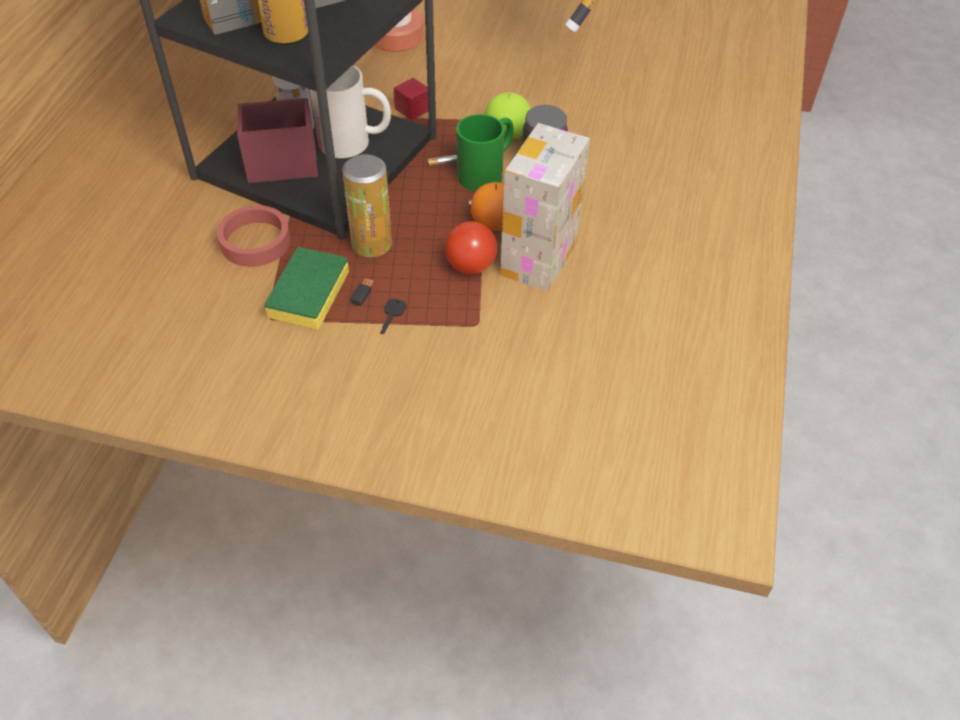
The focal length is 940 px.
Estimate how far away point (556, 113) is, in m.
1.289
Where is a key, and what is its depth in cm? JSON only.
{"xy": [392, 311], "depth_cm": 117.7}
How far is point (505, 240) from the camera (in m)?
1.172
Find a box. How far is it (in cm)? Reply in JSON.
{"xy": [542, 205], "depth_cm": 110.3}
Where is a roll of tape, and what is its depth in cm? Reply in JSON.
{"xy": [257, 253], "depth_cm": 121.0}
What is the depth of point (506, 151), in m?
1.385
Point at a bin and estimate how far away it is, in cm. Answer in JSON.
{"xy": [277, 145], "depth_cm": 126.7}
